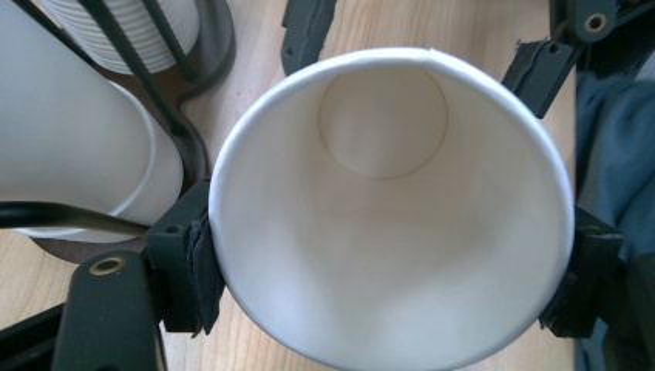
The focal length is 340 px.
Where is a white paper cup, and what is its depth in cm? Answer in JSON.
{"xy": [391, 203], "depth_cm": 12.4}
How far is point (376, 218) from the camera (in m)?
0.118
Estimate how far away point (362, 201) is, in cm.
12.5
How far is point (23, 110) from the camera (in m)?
0.090
